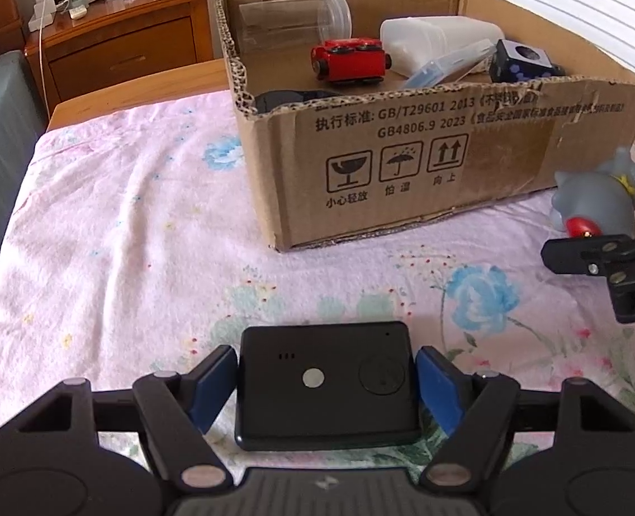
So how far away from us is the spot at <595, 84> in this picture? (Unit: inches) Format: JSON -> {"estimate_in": 6.6}
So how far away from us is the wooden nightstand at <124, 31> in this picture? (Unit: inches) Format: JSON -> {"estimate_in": 32.0}
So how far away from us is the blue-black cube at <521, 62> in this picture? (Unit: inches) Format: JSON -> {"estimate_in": 8.5}
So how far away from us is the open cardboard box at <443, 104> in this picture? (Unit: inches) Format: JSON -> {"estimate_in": 6.2}
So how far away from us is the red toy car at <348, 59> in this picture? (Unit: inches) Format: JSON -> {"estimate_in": 10.1}
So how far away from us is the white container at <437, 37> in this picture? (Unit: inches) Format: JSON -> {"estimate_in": 10.2}
